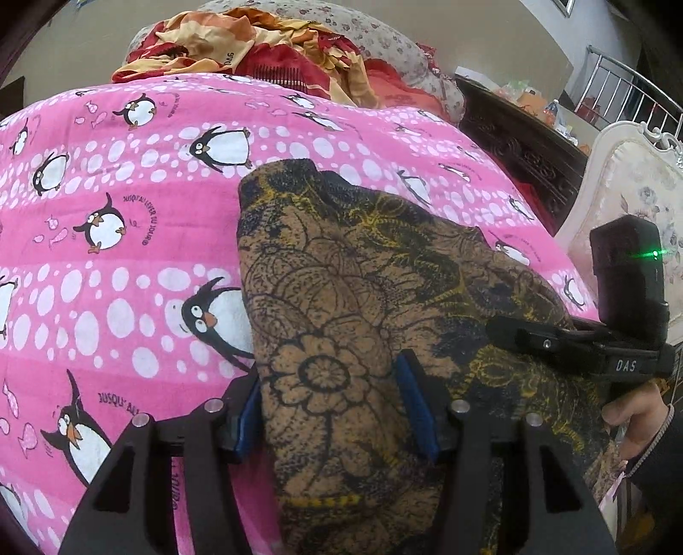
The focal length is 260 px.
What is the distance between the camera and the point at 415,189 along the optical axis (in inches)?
9.83

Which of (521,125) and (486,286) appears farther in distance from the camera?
(521,125)

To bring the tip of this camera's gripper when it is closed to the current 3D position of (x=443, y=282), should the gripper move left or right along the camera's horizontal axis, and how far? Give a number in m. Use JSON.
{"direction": "right", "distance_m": 0.065}

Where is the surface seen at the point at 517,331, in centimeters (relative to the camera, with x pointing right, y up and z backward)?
(9.8, -2.5, -11.7)

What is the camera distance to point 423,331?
0.419 feet

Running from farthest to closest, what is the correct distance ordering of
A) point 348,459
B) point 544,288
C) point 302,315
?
point 544,288, point 302,315, point 348,459

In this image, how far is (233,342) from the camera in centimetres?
11.4

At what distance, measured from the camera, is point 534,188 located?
0.770 metres

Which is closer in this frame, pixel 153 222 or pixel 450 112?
pixel 153 222

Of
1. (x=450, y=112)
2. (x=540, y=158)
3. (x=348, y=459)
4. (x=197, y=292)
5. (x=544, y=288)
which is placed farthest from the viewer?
(x=450, y=112)

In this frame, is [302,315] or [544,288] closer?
[302,315]

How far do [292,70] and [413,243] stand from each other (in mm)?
660

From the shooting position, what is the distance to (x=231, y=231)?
14.9 cm

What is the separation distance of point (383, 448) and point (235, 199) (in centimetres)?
16.5

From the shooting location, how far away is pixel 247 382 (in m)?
0.088

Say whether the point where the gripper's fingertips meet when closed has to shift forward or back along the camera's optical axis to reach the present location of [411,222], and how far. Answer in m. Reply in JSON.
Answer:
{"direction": "forward", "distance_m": 0.043}

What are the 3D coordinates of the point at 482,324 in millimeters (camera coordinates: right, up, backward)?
(84, -22, -135)

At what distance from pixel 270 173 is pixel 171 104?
0.533ft

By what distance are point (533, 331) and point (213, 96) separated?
0.320 metres

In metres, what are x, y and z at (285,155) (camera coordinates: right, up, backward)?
(-0.042, 0.104, -0.189)

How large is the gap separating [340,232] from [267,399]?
3.91 inches

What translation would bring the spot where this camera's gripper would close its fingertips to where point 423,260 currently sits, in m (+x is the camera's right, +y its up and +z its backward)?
(0.055, 0.051, -0.029)

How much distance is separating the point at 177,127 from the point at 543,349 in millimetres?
312

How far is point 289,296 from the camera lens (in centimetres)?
10.2

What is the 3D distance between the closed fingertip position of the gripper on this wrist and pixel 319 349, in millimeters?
42

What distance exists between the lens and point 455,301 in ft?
0.470

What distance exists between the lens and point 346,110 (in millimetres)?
362
